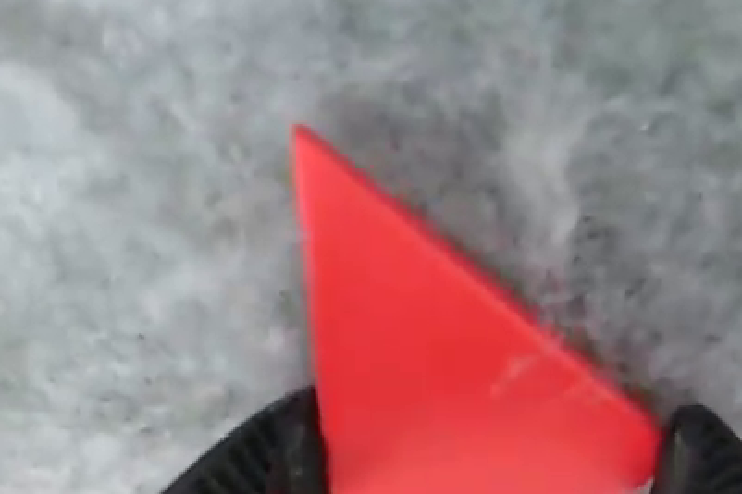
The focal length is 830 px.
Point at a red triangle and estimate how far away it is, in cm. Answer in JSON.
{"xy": [480, 448], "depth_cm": 11.5}
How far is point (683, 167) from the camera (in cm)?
10.5
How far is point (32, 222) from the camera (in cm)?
11.2
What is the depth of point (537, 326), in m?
0.11
